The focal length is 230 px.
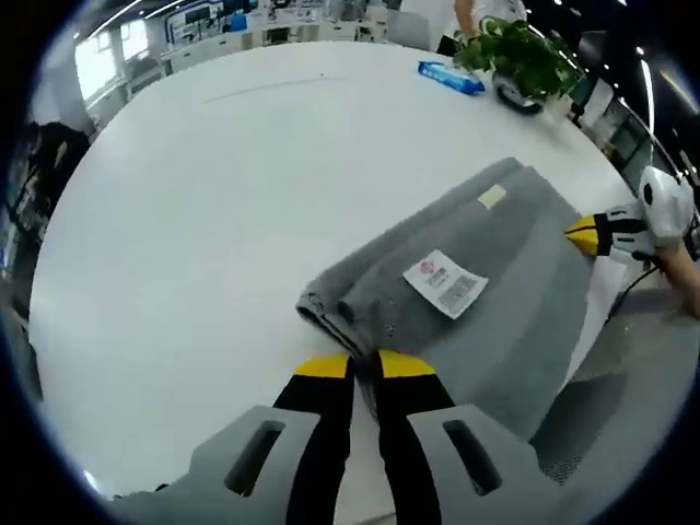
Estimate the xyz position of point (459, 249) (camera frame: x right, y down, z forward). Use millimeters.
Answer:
(72, -3, 155)

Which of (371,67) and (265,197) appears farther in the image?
(371,67)

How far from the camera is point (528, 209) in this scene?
0.190 meters

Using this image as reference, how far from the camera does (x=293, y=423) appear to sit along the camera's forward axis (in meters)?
0.053

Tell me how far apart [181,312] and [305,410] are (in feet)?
0.423

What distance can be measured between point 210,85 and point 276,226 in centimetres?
49.7

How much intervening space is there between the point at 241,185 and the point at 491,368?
0.802 feet

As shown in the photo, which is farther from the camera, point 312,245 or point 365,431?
point 312,245

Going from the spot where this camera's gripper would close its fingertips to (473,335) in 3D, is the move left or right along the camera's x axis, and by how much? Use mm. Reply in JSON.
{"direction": "right", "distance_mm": 74}

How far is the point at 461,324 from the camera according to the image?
0.129 meters

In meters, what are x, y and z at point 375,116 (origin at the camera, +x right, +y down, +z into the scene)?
(0.023, -0.187, 0.275)

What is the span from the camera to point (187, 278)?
5.51 inches

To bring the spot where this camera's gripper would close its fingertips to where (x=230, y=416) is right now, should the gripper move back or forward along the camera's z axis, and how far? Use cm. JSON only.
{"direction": "back", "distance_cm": 2.4}

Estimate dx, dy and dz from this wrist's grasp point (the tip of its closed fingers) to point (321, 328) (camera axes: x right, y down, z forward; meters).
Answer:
(-0.021, -0.005, 0.012)

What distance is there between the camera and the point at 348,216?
0.182m

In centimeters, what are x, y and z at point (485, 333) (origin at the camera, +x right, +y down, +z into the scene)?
(8.1, 5.0, 12.6)

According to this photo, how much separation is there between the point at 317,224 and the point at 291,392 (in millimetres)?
127

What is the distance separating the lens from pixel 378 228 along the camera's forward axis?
180mm

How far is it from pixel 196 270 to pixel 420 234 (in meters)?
0.170

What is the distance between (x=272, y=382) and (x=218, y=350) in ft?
0.137

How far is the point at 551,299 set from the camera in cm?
14.2

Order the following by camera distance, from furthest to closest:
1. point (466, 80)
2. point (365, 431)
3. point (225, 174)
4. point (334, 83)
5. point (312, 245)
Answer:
point (466, 80) > point (334, 83) > point (225, 174) > point (312, 245) > point (365, 431)

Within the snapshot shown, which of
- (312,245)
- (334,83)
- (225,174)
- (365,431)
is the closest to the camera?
(365,431)

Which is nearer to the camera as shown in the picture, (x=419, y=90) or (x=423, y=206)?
(x=423, y=206)

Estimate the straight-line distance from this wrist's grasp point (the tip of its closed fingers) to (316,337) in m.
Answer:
0.025

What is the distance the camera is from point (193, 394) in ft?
0.332

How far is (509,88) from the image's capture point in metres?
0.384
